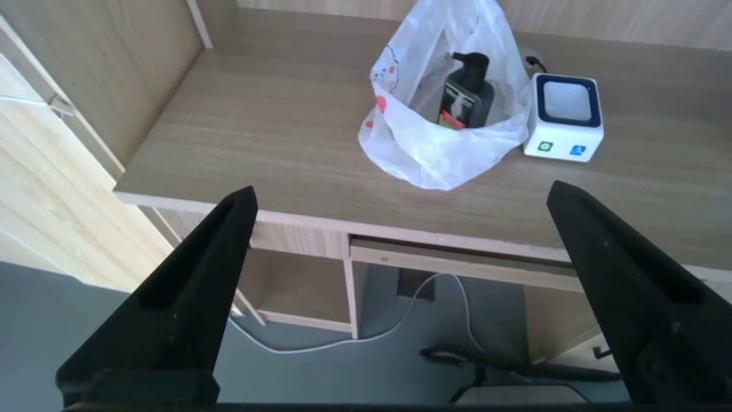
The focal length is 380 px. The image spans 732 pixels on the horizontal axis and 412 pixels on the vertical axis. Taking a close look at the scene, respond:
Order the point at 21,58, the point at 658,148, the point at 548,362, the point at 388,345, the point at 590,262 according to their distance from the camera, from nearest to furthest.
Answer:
the point at 590,262, the point at 21,58, the point at 658,148, the point at 548,362, the point at 388,345

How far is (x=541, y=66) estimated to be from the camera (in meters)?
0.660

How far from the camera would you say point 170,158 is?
1.780ft

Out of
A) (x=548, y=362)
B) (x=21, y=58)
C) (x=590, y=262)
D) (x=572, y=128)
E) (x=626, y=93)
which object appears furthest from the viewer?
(x=548, y=362)

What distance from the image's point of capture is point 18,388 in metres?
1.035

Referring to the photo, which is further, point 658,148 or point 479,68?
point 658,148

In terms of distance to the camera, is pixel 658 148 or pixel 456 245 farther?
pixel 658 148

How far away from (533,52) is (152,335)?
2.573 ft

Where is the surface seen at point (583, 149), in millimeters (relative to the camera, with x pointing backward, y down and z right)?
(-526, -89, 305)

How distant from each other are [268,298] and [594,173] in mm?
832

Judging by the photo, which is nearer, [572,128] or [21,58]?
[21,58]

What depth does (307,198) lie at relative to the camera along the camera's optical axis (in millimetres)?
507

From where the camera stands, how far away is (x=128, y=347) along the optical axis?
2.84 inches

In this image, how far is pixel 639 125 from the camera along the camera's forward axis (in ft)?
1.958

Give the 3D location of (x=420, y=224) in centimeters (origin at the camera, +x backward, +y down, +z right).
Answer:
(-48.7, 1.5, 7.2)

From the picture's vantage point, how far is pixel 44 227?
0.791m

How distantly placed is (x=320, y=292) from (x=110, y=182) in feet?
2.027

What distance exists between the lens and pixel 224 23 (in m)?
0.718

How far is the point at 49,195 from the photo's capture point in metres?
0.655

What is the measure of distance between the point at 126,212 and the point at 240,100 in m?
0.274

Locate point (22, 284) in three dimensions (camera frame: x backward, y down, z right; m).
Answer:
(-1.202, 0.222, -1.078)

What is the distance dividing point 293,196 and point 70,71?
0.301 meters

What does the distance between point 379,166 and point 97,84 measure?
383mm
